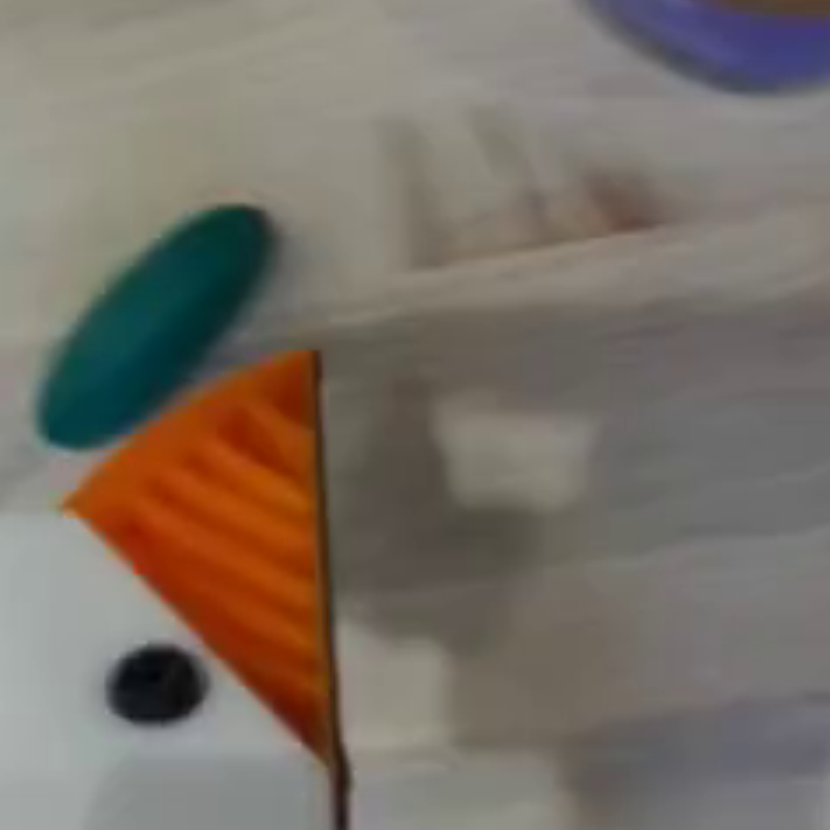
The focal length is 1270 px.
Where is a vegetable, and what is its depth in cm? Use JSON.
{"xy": [155, 320], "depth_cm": 36.3}
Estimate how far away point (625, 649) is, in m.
0.365
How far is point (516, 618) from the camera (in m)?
0.371
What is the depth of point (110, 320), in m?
0.365
